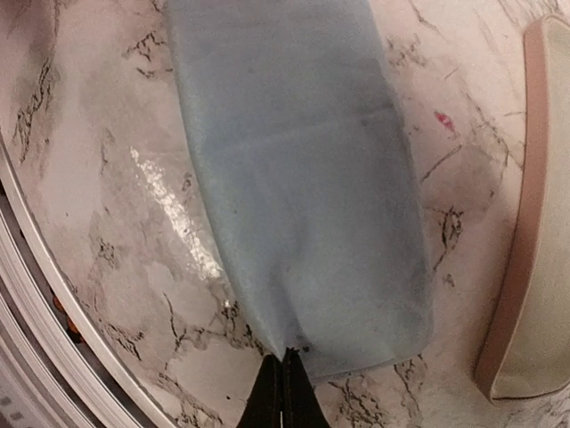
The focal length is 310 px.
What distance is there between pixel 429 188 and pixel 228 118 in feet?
0.221

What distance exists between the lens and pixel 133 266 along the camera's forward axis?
9.5 centimetres

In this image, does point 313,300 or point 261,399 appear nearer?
point 261,399

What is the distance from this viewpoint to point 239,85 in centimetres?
8.6

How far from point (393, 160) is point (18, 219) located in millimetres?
143

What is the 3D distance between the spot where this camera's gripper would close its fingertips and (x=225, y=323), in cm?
2.4

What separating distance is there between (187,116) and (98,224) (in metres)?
0.048

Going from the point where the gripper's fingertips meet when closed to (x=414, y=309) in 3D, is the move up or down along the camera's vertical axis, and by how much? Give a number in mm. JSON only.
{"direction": "up", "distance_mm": 19}

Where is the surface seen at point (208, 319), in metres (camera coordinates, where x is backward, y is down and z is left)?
(-0.096, 0.036, 0.023)

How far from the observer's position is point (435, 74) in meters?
0.089

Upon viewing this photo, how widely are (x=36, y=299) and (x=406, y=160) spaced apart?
0.502ft

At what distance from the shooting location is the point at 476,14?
8.6cm

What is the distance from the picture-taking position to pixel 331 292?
0.092 m

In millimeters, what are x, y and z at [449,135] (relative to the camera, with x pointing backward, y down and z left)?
(-91, -26, -58)

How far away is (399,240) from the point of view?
3.57 inches

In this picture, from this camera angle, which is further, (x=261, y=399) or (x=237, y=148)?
(x=237, y=148)

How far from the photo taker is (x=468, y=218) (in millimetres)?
93

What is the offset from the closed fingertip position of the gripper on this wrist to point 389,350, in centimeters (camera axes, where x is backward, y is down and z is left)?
(-0.1, -0.4, -3.8)

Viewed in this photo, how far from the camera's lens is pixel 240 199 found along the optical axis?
3.51 inches

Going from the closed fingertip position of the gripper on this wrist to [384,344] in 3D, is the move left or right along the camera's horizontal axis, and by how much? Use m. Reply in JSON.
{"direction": "right", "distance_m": 0.035}

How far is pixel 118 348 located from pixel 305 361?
70 mm

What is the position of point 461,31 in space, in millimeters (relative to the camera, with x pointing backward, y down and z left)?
(-87, -67, -69)

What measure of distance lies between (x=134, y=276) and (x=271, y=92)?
74 millimetres

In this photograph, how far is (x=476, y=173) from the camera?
9.1 cm
